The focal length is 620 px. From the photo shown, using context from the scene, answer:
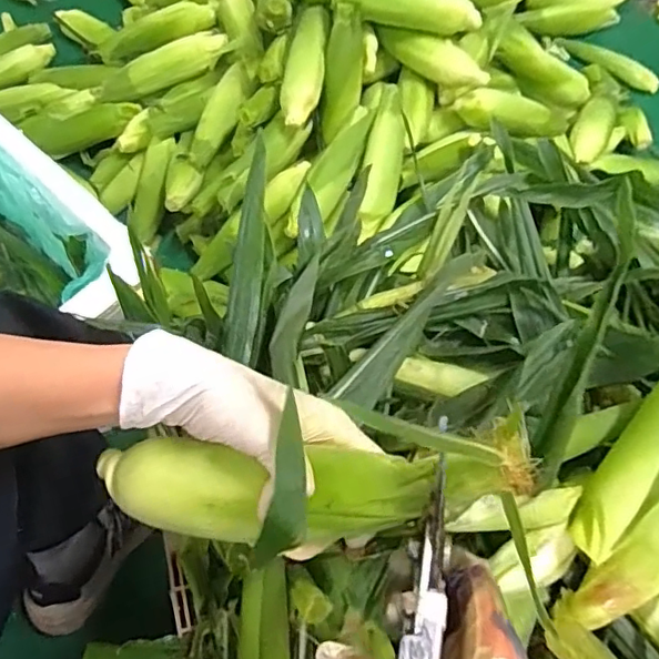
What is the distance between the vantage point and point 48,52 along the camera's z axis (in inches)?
45.30

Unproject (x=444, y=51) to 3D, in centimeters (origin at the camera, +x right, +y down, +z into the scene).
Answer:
(16.1, -41.3, 96.9)

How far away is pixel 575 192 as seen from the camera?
59.7 cm

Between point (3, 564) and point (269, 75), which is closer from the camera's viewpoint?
point (3, 564)

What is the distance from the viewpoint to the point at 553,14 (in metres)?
1.414

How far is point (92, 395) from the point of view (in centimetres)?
32.9

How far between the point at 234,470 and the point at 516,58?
1.010 m

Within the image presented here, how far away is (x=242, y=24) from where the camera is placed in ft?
3.360

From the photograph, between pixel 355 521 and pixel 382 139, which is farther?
pixel 382 139

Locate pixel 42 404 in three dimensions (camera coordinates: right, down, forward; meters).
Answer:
(-0.160, 0.042, 0.325)

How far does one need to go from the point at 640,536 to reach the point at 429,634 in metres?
0.224

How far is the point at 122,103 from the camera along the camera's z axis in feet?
3.389

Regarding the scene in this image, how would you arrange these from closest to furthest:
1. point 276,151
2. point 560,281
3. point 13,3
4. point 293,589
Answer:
point 293,589 < point 560,281 < point 276,151 < point 13,3

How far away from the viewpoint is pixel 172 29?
1.071 m

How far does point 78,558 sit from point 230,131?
0.649 metres

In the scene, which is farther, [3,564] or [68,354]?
[3,564]

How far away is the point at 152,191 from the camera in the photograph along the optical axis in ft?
3.264

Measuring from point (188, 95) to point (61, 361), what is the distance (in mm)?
820

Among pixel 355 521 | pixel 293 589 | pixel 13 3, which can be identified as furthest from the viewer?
pixel 13 3

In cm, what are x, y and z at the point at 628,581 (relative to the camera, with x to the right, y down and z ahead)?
(18.6, 16.2, 43.2)

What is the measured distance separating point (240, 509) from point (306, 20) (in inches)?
32.80

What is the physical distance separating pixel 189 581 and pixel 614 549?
29.1cm

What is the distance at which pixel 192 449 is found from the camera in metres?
0.354
